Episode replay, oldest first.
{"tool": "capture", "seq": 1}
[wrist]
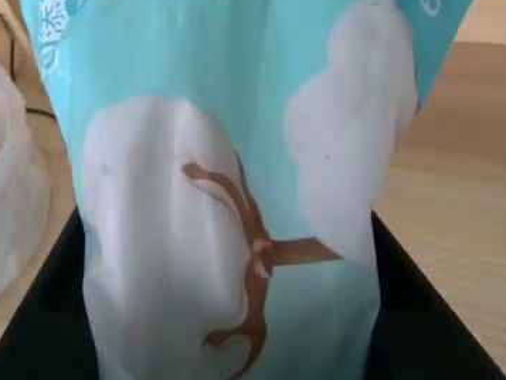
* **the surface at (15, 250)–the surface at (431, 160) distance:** 353 millimeters.
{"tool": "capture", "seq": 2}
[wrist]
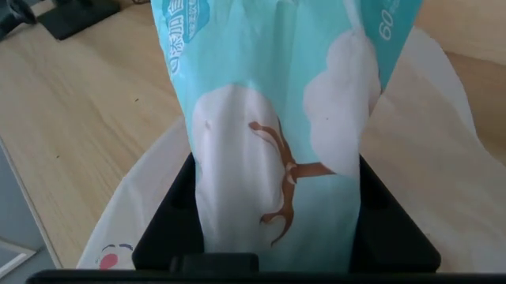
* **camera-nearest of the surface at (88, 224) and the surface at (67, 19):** The surface at (88, 224).
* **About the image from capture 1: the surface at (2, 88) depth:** 423 millimeters.
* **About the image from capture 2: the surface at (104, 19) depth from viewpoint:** 634 millimeters.
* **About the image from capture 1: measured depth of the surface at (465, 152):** 396 millimeters.
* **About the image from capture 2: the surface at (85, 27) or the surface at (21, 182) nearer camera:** The surface at (21, 182).
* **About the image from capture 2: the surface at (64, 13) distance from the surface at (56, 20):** 45 millimeters.
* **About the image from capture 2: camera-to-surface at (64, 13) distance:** 676 millimeters.
